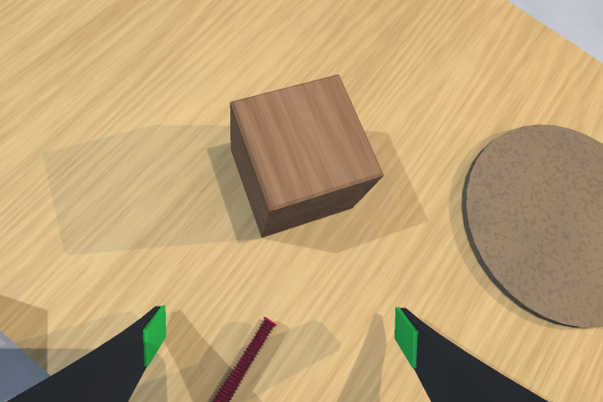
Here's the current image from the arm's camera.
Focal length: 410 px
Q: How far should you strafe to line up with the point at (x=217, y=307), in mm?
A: left 25 millimeters
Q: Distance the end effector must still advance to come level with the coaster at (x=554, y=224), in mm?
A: 35 millimeters
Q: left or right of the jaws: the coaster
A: right
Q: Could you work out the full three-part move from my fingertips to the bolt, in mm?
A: left 13 millimeters, down 13 millimeters, back 7 millimeters
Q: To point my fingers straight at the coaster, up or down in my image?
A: up
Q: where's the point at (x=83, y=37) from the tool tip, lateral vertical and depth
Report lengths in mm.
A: left 92 millimeters, up 116 millimeters, forward 52 millimeters
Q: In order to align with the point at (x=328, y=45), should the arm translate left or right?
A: right
